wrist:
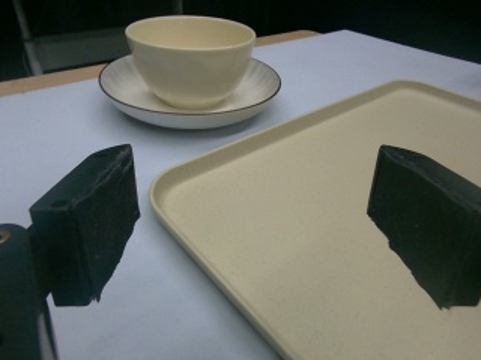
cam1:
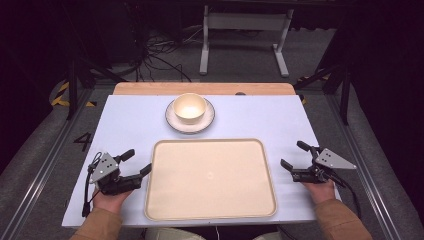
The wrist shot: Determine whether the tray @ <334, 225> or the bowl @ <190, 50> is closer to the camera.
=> the tray
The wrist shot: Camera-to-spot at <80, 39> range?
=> 1558mm
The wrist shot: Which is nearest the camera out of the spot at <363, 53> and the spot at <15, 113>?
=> the spot at <15, 113>
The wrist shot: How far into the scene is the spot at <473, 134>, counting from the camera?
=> 331mm
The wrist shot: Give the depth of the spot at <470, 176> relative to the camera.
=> 270mm
